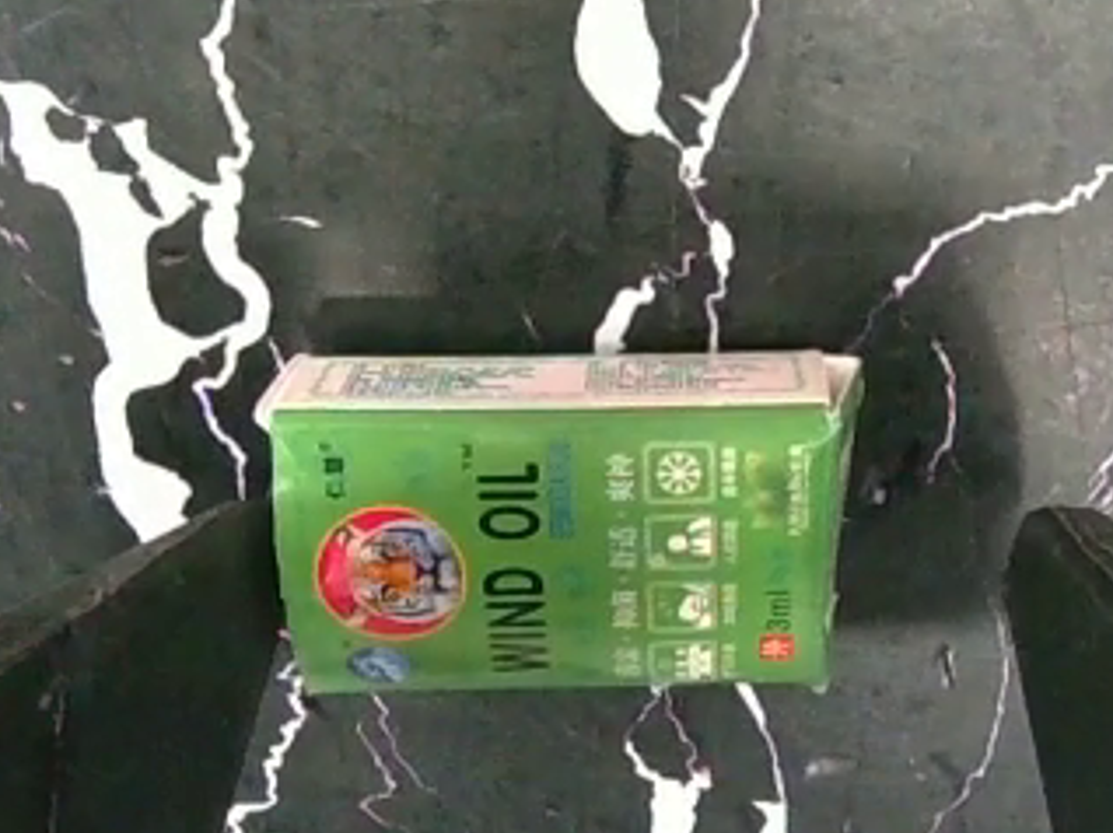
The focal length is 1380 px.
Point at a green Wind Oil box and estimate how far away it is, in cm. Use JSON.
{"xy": [565, 519], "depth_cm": 13.6}
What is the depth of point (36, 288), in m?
0.15
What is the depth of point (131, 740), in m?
0.11
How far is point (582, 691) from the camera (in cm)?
16.9
